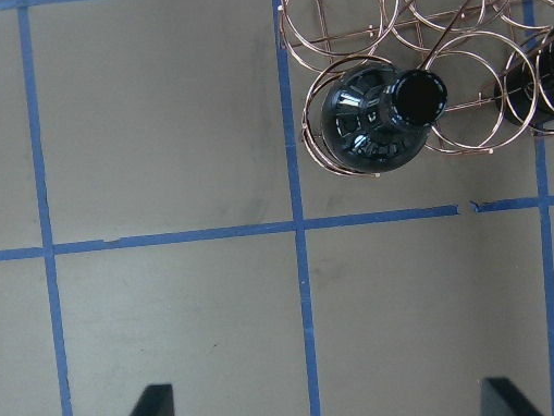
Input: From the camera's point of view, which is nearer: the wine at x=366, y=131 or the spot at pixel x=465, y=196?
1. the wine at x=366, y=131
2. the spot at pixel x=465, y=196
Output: 1. the wine at x=366, y=131
